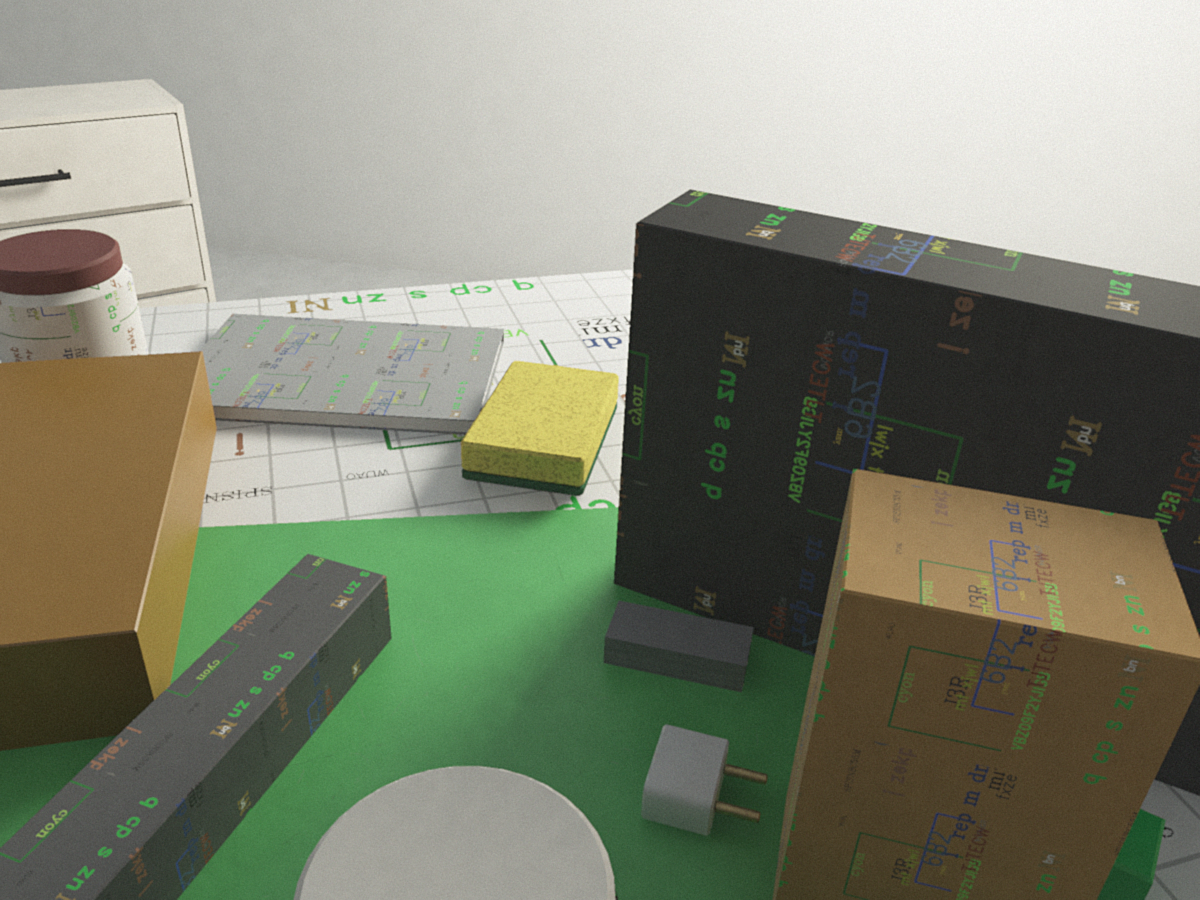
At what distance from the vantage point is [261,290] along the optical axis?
2969 mm

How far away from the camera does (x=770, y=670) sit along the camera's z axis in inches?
18.33

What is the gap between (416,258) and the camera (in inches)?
123.31

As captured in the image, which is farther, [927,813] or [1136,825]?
[1136,825]

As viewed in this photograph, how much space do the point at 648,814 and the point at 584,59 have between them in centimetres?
263.3

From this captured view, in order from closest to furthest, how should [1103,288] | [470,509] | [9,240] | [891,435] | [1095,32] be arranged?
[1103,288], [891,435], [470,509], [9,240], [1095,32]

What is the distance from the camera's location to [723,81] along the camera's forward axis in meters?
2.686

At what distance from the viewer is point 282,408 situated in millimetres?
634

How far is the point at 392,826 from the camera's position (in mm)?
260

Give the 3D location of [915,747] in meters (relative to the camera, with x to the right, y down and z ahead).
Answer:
(0.091, 0.086, 0.290)

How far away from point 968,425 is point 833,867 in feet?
0.560

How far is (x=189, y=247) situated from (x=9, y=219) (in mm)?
275

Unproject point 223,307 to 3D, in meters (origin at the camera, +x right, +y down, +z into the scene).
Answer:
(-0.295, -0.111, 0.788)

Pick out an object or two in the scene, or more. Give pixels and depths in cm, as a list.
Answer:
- sponge (541, 428): 59.6 cm
- book (351, 373): 67.8 cm

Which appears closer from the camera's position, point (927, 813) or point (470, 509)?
point (927, 813)

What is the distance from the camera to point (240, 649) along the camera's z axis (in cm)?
40.7

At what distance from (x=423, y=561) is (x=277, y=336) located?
0.279 m

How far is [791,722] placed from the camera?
438 millimetres
